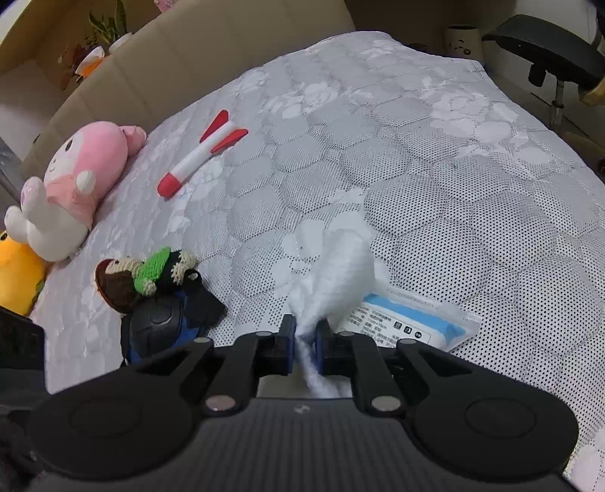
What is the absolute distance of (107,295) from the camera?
10.29 inches

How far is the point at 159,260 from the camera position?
276 millimetres

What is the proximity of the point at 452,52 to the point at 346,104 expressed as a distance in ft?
4.630

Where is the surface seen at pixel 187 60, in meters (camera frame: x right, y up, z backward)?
(-0.354, 0.596, -0.663)

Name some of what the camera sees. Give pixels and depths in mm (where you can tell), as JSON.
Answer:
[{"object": "crocheted doll", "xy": [148, 276], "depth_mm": 264}, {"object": "red-and-white toy rocket", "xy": [200, 155], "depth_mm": 415}, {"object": "white wipe", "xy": [338, 273], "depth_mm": 138}, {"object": "quilted mattress", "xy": [416, 170], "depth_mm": 251}, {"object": "blue-and-white wipe pack", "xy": [412, 322]}, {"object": "pink plush", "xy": [76, 182], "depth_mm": 450}]

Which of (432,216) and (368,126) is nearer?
(432,216)

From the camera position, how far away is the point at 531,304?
144 millimetres

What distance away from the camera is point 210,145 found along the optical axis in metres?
0.418

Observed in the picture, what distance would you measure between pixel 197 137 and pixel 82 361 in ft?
1.567

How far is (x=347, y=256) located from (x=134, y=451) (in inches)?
4.94

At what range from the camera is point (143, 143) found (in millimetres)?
706

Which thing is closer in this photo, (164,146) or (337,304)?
(337,304)

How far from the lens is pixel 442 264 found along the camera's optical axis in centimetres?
19.2

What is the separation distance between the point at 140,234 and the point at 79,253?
273 mm

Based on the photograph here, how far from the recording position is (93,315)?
0.344m

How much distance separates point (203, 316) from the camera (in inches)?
9.33

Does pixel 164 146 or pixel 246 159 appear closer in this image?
pixel 246 159

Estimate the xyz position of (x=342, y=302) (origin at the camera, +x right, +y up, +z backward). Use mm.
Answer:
(19, -23, -136)
